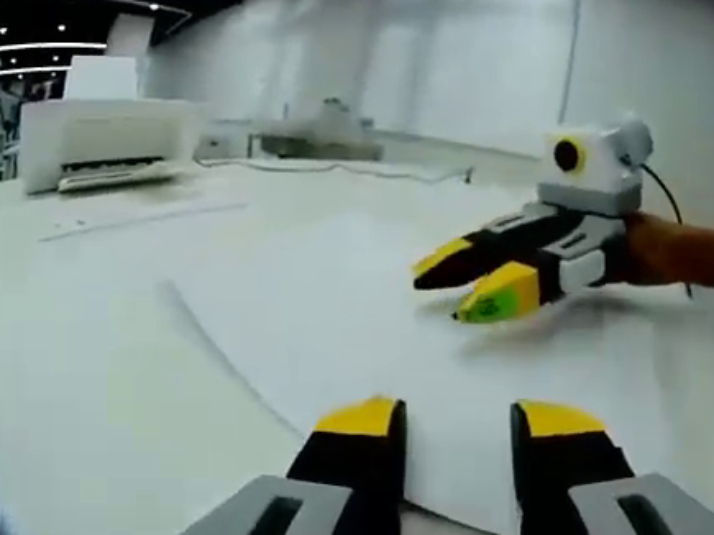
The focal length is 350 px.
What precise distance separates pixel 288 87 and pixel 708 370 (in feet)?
11.785

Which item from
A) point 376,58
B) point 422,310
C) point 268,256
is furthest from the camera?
point 376,58

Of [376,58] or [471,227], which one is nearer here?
[471,227]

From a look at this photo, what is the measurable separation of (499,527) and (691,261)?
0.247 meters

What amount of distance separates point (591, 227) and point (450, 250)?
0.098 meters

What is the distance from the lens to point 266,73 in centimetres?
322.9

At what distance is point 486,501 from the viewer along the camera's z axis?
0.292 feet

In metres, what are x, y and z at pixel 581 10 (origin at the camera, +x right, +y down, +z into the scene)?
(1.388, -1.762, 1.478)

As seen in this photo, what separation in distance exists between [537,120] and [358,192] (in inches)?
73.23

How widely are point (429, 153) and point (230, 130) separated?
2564mm

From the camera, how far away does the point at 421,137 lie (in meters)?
2.397

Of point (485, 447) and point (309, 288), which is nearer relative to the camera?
point (485, 447)

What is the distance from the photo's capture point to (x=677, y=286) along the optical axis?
1.003 ft

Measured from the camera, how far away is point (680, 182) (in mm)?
1384

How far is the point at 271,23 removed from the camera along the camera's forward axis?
3109 millimetres

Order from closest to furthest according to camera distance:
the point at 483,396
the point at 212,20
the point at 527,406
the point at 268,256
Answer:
the point at 527,406, the point at 483,396, the point at 268,256, the point at 212,20

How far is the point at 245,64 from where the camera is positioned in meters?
3.422

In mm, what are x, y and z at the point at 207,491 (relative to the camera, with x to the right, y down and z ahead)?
(-53, 70, 86)

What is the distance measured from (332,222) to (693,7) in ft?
9.109

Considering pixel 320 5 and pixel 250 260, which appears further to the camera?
pixel 320 5

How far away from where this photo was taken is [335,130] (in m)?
2.316

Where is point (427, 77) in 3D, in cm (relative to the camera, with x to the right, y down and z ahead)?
(45.9, -140.7, 226.3)

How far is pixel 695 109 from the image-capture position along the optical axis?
1.188 meters
